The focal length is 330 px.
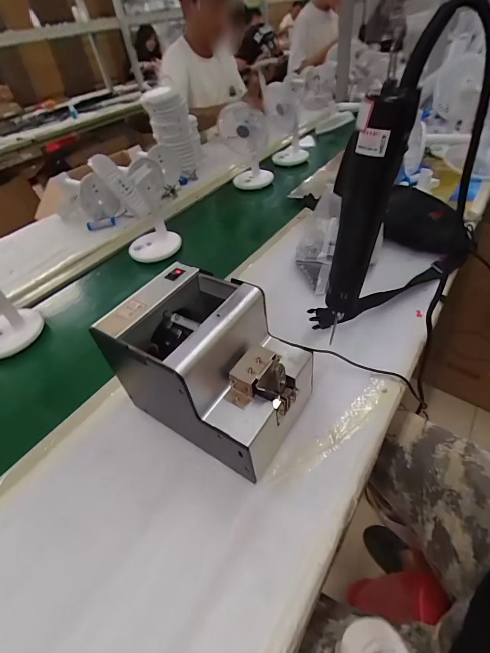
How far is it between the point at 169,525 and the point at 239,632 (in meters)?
0.098

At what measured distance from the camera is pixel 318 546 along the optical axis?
0.948ft

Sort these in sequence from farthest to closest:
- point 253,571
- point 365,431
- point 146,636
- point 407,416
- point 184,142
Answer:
point 184,142 > point 407,416 > point 365,431 > point 253,571 > point 146,636

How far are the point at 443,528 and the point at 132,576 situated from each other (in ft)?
1.321

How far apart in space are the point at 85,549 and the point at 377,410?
1.049ft

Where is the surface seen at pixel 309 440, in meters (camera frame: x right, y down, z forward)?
(0.070, 0.122, 0.356)

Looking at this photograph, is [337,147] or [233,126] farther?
[337,147]

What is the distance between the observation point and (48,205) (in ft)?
4.366

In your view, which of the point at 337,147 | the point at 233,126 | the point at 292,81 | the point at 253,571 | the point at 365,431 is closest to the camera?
the point at 253,571

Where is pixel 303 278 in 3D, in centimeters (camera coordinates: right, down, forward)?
(9.7, -7.9, 55.3)

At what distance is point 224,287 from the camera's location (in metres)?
0.351

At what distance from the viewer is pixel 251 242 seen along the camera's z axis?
1.054 metres

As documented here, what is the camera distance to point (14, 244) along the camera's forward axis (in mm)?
869

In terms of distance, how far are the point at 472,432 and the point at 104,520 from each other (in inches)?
50.69

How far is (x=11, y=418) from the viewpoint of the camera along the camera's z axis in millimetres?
577

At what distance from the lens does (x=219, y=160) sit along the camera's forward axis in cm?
123.1

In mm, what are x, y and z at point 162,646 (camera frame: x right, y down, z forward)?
(-59, 231, 240)

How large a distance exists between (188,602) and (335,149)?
137.2 cm

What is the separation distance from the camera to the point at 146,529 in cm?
30.4

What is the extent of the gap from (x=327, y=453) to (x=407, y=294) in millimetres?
291

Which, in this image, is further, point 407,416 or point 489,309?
point 489,309

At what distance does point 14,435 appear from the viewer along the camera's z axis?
1.891 feet

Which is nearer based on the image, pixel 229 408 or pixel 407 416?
pixel 229 408
